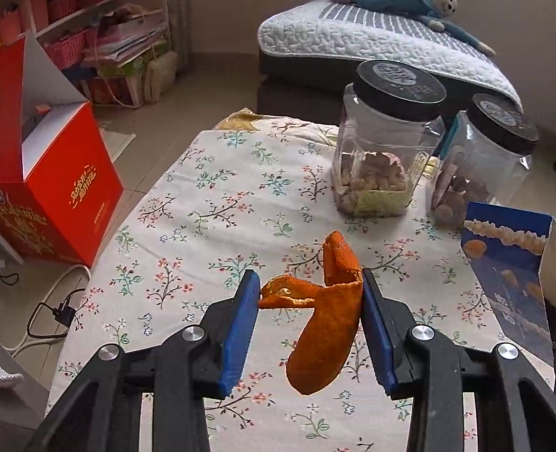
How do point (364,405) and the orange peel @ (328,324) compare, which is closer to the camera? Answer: Looks like the orange peel @ (328,324).
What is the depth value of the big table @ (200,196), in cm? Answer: 36.3 centimetres or so.
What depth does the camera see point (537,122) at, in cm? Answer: Close to 88.4 centimetres.
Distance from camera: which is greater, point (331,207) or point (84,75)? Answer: That would be point (84,75).
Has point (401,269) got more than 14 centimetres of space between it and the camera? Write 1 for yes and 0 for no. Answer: 1
